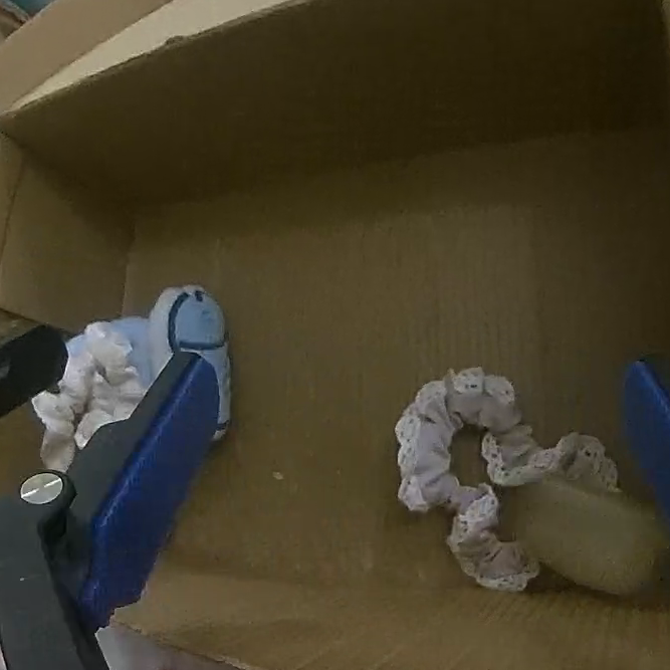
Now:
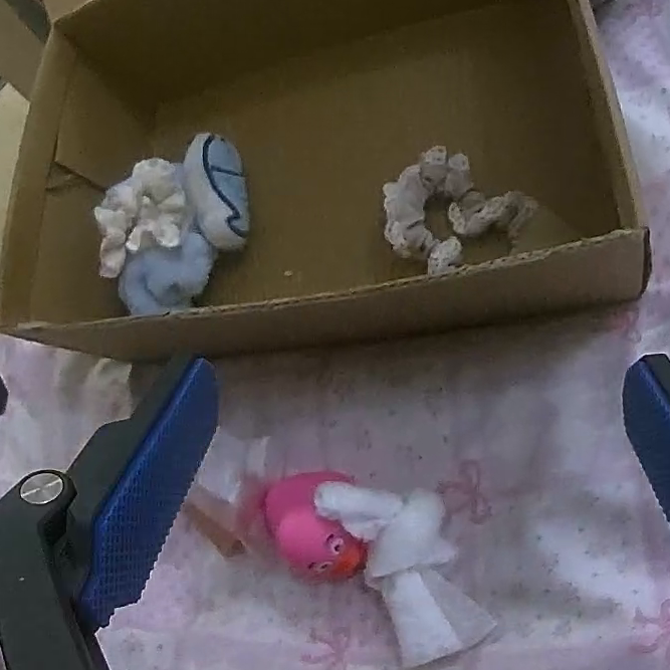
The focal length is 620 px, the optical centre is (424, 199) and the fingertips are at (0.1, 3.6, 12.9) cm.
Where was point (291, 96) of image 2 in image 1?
[294, 234]
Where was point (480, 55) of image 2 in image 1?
[548, 212]
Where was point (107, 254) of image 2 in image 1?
[51, 453]
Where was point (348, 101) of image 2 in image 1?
[364, 255]
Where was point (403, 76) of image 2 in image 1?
[439, 229]
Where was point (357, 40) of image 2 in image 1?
[382, 163]
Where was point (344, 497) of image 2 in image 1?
out of view
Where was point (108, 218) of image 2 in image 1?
[50, 407]
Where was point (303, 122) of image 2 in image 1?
[307, 274]
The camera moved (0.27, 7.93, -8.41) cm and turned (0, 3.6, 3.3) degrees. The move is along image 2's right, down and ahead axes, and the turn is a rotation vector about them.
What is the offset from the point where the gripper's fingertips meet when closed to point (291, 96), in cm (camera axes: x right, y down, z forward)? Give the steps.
In image 1: (294, 234)
Lens distortion: small
Without the rotation = (294, 234) rotated by (0, -3.6, -3.3) degrees = (255, 243)
Parallax in y = 243 - 96 = 147 px
Pixels from centre = 243 - 199 = 44 px
Depth = (focal length * move down - pixels from centre * move ahead) / parallax = (620 * 7.93 - 44 * (-8.41)) / 147 = (4916.6 - (-370.04)) / 147 = 5286.64 / 147 = 36.0 cm
Right of the camera ≈ -7.9 cm
Down from the camera ≈ -6.1 cm
From the fingertips = (right, down, depth) - fingertips = (-7.9, -6.1, 36.0) - (0.1, 3.6, 12.9) = (-8.0, -9.7, 23.1) cm
Would closing now pinch that exact spot? no
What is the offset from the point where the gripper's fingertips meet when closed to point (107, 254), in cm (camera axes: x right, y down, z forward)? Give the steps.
In image 1: (51, 453)
Lens distortion: too large to triangulate
Depth ≈ 26.8 cm
Right of the camera ≈ -15.2 cm
Down from the camera ≈ 2.6 cm
From the fingertips = (right, down, depth) - fingertips = (-15.2, 2.6, 26.8) - (0.1, 3.6, 12.9) = (-15.3, -1.0, 13.9) cm
Would closing now pinch that exact spot? no
